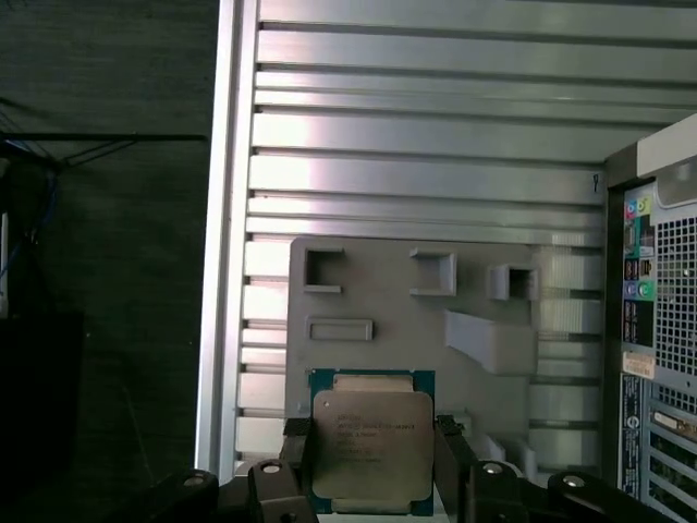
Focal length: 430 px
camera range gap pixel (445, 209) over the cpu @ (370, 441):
248 millimeters
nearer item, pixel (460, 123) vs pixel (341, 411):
pixel (341, 411)
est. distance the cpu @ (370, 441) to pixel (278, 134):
319 millimeters
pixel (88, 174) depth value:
1271 millimeters
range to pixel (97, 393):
1230 millimeters
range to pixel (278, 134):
401 millimeters
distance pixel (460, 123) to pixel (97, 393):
1269 millimeters
